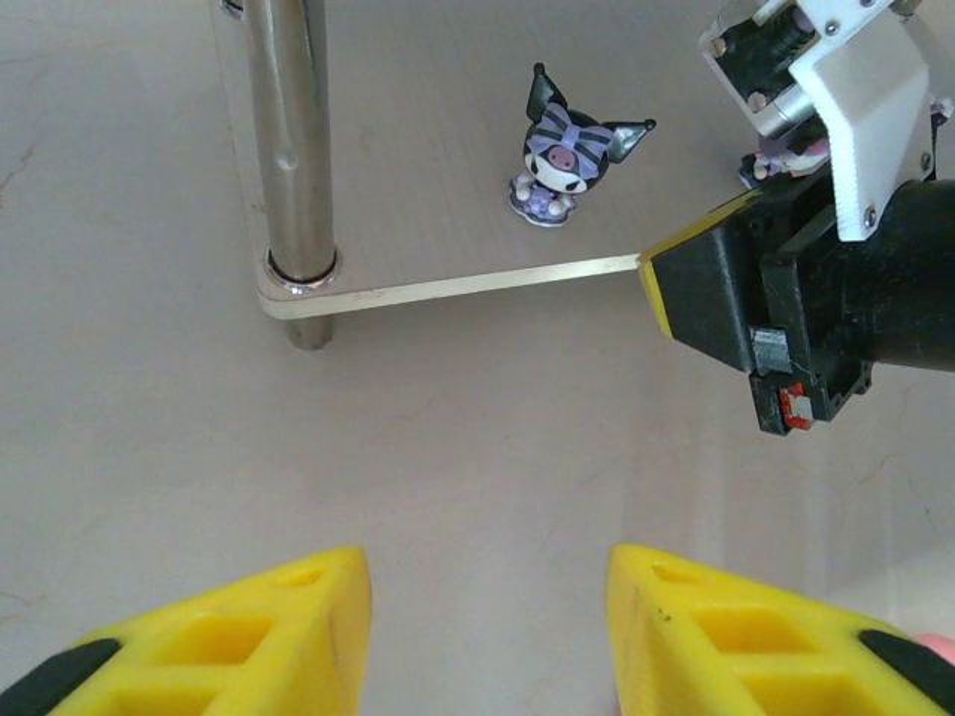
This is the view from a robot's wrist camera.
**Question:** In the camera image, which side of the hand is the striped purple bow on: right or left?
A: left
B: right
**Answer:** B

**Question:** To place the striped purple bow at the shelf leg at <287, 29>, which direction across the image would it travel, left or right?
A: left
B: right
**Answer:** A

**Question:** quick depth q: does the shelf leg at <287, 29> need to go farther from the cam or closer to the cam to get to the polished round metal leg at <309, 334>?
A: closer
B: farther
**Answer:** B

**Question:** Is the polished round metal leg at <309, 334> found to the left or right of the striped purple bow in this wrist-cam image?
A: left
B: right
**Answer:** A

